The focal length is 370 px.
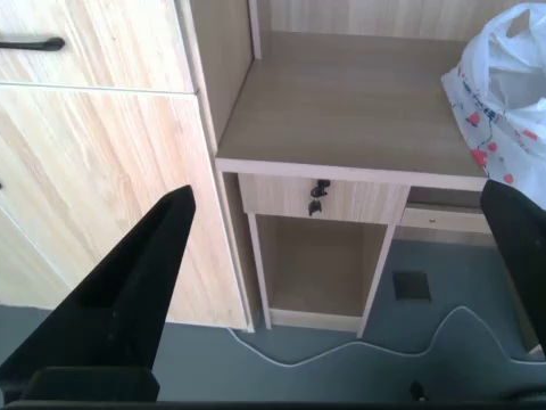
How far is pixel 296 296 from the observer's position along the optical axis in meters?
0.957

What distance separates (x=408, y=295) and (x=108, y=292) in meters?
1.071

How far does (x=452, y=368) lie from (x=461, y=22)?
817mm

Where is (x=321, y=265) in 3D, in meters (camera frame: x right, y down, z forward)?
(0.133, 0.168, 1.008)

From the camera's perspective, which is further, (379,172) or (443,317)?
(443,317)

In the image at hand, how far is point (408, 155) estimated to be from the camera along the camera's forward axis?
0.548 meters

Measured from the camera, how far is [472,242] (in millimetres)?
1133

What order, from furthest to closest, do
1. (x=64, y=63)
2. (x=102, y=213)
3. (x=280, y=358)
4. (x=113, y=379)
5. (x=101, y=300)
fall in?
(x=280, y=358), (x=102, y=213), (x=64, y=63), (x=101, y=300), (x=113, y=379)

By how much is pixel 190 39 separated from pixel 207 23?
48mm

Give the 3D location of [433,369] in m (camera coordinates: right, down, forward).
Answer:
(0.414, 0.424, 0.916)

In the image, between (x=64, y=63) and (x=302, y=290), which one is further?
(x=302, y=290)

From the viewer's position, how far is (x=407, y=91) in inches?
25.68

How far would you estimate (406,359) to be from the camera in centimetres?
93.6

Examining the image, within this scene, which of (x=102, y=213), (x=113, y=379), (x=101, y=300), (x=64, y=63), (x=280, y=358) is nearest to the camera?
(x=113, y=379)

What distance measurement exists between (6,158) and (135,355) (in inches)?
25.46

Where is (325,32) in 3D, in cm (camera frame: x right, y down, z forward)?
(11.4, -36.6, 79.0)

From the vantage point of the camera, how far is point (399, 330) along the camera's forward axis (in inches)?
38.62

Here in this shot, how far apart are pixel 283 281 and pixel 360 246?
0.787ft

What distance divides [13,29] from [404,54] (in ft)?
2.086

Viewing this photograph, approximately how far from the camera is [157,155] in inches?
22.17

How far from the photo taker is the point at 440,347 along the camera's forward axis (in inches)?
37.26

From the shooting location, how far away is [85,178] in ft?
2.019

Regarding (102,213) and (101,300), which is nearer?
(101,300)
